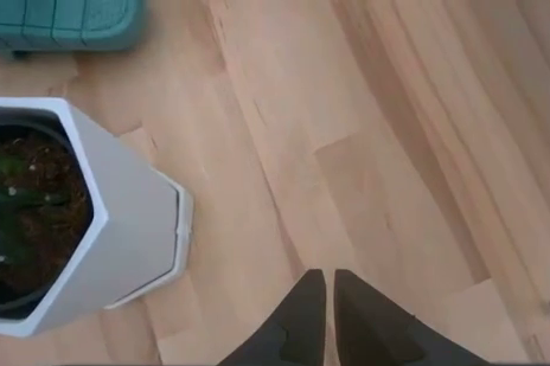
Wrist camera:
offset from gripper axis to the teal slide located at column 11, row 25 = 26.2 cm left, 9.5 cm up
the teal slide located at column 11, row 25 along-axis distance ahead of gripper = 27.5 cm
